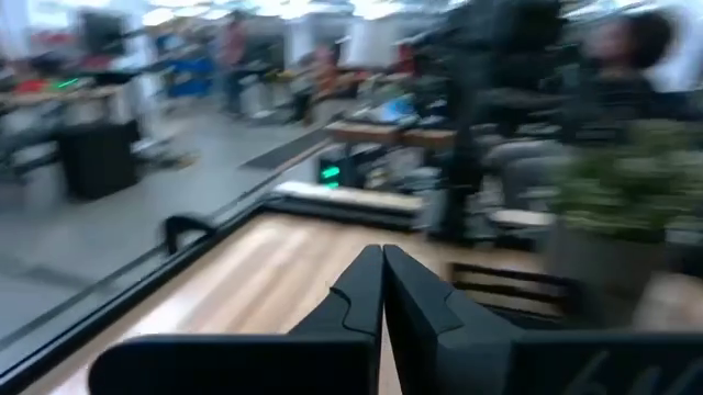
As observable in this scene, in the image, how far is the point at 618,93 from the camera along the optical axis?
29.5 centimetres

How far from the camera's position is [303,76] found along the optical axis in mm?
4874

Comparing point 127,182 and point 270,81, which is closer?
point 127,182

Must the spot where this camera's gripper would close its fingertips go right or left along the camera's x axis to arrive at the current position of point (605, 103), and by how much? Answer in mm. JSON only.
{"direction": "right", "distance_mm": 205}

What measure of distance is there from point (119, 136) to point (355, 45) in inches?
92.86

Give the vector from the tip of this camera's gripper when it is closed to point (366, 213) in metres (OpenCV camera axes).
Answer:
(0.013, 0.005, 0.569)

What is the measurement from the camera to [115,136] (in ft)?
9.672

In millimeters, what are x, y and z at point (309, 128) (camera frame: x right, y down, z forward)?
(-643, -1032, 5122)

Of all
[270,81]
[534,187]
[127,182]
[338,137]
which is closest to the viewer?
[534,187]

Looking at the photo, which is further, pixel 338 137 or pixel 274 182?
pixel 274 182

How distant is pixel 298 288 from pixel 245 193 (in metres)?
2.783

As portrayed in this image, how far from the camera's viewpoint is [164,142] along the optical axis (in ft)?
13.258

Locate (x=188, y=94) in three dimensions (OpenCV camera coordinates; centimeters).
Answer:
(-235.6, -150.6, 503.3)

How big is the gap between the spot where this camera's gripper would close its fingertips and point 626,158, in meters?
0.384

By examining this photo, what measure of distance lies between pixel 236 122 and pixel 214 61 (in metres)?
0.869

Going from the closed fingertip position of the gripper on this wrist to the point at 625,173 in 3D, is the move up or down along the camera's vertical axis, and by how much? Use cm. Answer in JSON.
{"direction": "up", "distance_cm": 4.7}

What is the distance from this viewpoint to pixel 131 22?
3681 millimetres

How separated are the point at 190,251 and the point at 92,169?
2915 mm

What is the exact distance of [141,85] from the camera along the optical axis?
3.868 m

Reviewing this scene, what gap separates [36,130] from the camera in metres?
2.933

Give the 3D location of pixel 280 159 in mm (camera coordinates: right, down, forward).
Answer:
(-842, -471, 4095)

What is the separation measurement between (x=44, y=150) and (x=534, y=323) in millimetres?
3924

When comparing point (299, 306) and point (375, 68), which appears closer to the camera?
point (299, 306)

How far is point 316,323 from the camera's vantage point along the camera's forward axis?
0.060 metres

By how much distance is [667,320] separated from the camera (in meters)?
0.434

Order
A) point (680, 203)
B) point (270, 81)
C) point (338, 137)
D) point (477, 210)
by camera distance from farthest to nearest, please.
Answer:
point (270, 81), point (338, 137), point (477, 210), point (680, 203)

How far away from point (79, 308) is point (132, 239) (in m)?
0.701
